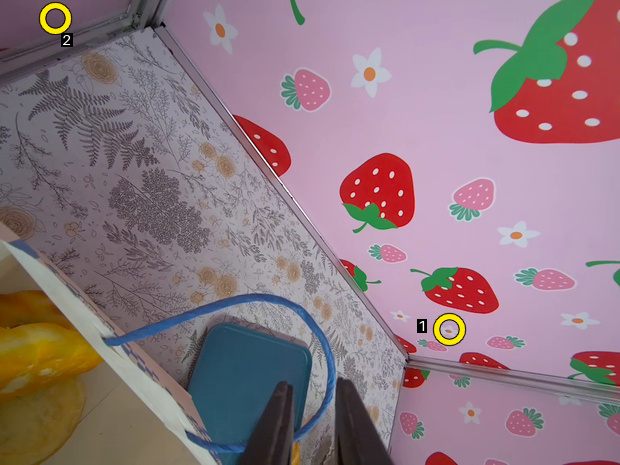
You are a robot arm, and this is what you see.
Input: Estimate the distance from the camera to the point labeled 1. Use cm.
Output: 73.0 cm
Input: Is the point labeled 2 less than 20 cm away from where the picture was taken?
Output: No
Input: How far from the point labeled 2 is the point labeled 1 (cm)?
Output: 98.3 cm
